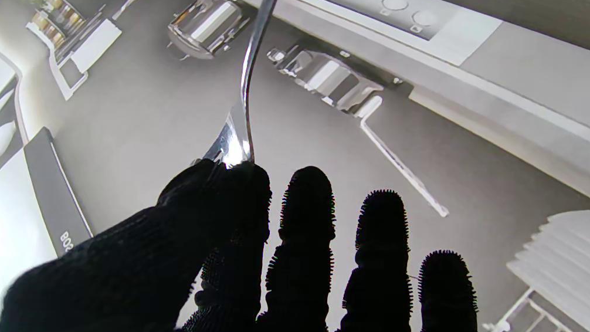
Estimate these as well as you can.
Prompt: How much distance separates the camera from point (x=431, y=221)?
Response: 0.247 m

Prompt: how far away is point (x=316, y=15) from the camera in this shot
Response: 0.382 m

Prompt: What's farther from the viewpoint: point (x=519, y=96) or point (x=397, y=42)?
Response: Point (x=397, y=42)

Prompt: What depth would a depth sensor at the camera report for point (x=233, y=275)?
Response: 0.108 m

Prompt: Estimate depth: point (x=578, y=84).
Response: 0.250 m

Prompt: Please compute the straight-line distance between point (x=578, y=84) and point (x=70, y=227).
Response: 0.523 m

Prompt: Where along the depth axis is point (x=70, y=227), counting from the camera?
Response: 0.376 m

